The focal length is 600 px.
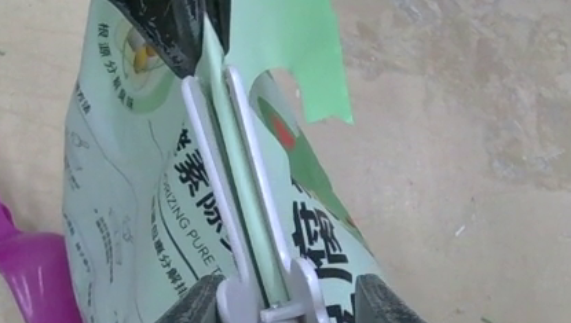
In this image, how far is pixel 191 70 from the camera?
0.172m

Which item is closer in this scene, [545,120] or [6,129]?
[6,129]

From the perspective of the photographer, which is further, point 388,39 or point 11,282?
point 388,39

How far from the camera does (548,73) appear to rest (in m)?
0.443

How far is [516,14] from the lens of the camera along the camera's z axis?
1.515 feet

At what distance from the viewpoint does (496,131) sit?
0.419 metres

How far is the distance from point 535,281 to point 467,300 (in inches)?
1.96

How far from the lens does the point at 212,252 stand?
16.6 centimetres

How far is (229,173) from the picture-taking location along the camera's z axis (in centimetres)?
15.5

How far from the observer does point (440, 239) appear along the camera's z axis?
38.2 centimetres

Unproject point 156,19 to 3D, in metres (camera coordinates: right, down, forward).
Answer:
(-0.035, -0.037, 0.165)

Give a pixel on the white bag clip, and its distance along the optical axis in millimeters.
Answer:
(241, 208), 152 millimeters

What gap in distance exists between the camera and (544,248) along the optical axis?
0.386m

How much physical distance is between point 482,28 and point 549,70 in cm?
5.9

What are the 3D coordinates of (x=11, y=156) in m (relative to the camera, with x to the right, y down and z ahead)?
(-0.171, -0.003, 0.377)

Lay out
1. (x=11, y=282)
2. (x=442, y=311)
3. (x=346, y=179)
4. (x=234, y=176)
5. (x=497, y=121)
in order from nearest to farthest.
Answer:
(x=234, y=176), (x=11, y=282), (x=442, y=311), (x=346, y=179), (x=497, y=121)

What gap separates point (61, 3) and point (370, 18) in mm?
217

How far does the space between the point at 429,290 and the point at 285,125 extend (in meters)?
0.222
